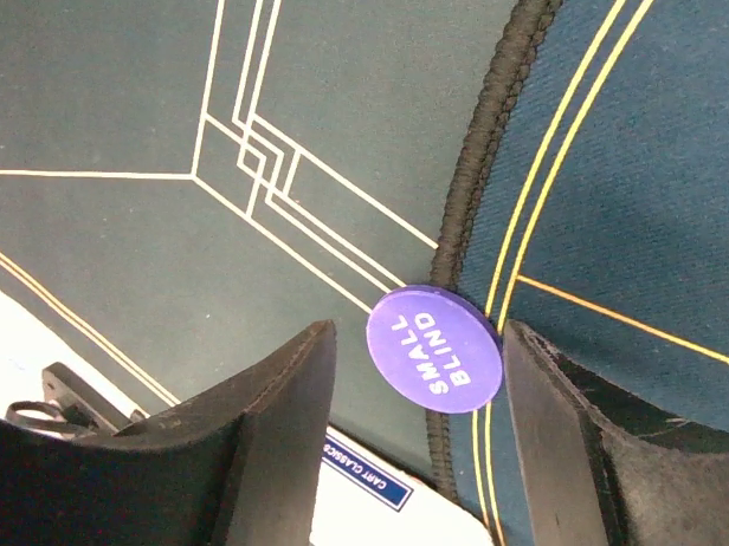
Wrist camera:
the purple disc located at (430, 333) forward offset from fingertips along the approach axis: 13 millimetres.
